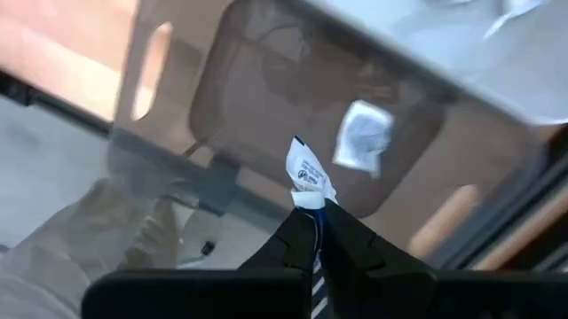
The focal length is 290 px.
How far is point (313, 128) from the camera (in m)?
0.22
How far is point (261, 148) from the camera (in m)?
0.23
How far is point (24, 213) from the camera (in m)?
0.31
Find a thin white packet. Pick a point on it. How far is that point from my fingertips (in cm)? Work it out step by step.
Where the fingertips would meet: at (313, 210), depth: about 10.9 cm
Thin white packet: at (364, 136), depth: about 21.3 cm
Forward = object depth - fingertip depth = 21.3 - 10.9 = 10.4 cm
Right of the fingertips: about 4.7 cm
Down from the fingertips: about -3.7 cm
Distance = sqrt(forward^2 + right^2 + down^2) = sqrt(10.4^2 + 4.7^2 + (-3.7)^2) = 12.0 cm
